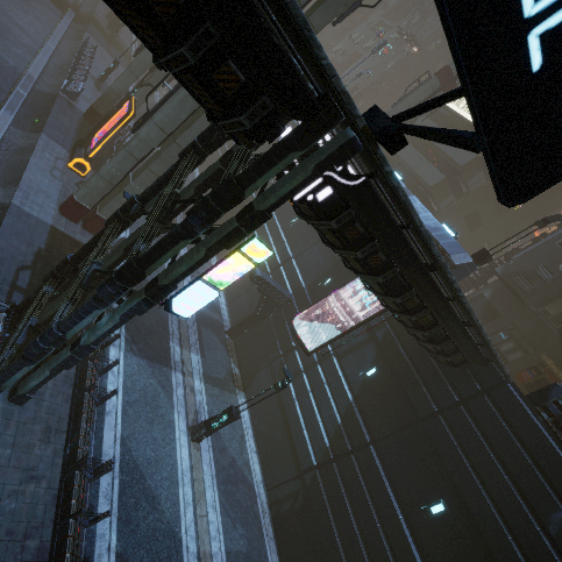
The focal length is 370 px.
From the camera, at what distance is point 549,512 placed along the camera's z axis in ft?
43.3

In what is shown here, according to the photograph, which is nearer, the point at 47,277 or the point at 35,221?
the point at 47,277

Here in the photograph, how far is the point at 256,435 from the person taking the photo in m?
20.5

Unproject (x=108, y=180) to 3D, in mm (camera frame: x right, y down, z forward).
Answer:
(-7968, -4624, 16239)

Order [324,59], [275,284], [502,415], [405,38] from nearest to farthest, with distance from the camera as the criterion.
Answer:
[324,59], [502,415], [275,284], [405,38]

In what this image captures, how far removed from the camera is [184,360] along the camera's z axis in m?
18.9

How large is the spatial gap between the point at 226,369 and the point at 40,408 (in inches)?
449

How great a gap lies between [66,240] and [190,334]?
26.5ft

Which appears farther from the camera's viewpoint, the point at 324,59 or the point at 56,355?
the point at 56,355

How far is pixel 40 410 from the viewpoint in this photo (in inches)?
446

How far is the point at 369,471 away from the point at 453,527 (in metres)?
3.30

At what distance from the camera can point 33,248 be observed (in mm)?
14372

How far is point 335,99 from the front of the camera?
6.92 m

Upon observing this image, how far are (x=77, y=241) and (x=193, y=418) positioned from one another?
9.95m

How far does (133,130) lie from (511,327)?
27422 mm

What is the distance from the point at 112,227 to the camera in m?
9.97

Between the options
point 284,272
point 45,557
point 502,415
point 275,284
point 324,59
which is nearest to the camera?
point 324,59

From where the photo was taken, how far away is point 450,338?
15.0 metres

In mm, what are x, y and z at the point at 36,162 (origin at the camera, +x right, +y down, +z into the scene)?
(-12322, -5981, 17347)

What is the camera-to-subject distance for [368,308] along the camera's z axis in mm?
19998

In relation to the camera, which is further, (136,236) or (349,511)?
(349,511)

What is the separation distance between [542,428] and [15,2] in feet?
142

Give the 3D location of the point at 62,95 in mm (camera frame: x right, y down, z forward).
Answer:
(-14697, -12418, 23042)
